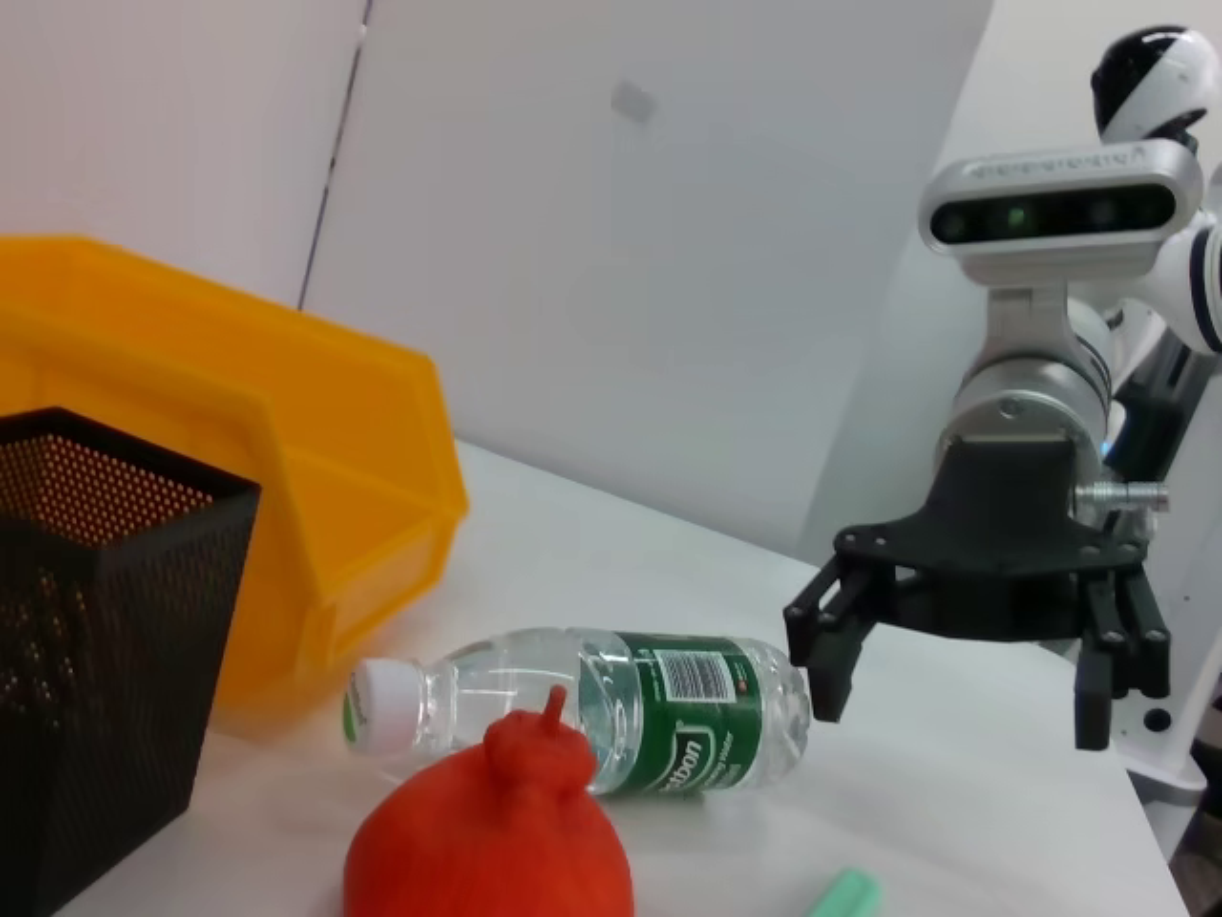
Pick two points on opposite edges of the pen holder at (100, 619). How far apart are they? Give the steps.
Real size ≈ 11.8 cm
Opposite edges: (129, 438), (129, 851)
Size in pixels = 851 - 438 = 413 px
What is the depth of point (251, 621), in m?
0.40
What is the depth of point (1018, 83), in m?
2.33
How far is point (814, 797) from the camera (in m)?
0.49
